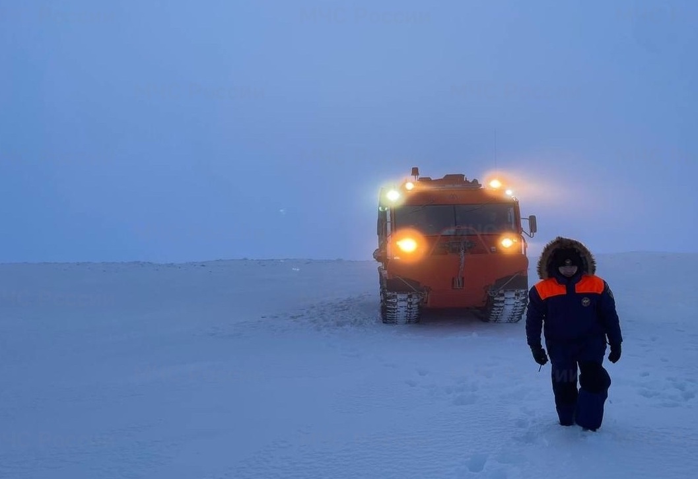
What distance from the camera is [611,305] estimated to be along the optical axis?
146 inches

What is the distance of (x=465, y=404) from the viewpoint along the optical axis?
4852mm

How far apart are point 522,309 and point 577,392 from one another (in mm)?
5673

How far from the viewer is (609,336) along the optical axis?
12.2 feet

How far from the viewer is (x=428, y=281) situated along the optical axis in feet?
29.9

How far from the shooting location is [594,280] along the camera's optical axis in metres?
3.72

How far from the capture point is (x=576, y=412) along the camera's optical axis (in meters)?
3.94

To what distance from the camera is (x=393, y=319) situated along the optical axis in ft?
32.1

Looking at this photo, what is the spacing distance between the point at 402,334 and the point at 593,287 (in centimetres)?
546

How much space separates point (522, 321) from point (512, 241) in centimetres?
175

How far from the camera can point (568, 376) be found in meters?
3.87

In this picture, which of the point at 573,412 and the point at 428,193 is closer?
the point at 573,412

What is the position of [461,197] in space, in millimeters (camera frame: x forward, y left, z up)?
(9734, -1998, 742)

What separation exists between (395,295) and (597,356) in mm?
5676

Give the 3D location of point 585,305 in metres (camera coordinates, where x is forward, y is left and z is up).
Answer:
(3.71, -1.60, -0.44)

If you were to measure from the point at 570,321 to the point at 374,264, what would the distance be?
24949mm

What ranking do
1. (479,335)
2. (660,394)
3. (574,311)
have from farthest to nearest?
(479,335) → (660,394) → (574,311)

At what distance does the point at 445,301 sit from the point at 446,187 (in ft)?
7.15

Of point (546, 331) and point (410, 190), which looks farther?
point (410, 190)

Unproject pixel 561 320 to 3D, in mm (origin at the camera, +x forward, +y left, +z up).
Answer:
(3768, -1456, -558)

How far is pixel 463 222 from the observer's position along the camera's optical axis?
9633 millimetres

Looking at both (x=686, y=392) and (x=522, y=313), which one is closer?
(x=686, y=392)

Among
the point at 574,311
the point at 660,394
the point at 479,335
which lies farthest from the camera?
the point at 479,335
